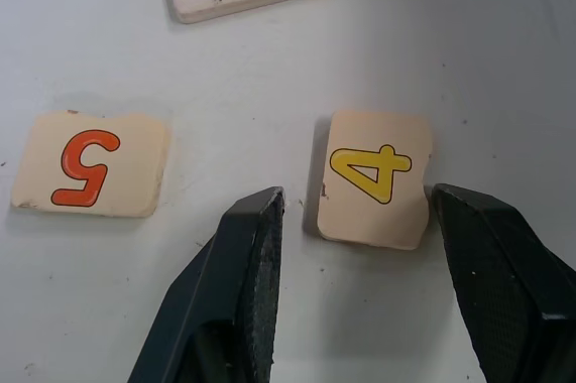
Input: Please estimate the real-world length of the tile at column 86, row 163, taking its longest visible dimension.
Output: 3.6 centimeters
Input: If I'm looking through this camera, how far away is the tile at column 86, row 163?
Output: 10.0 centimeters
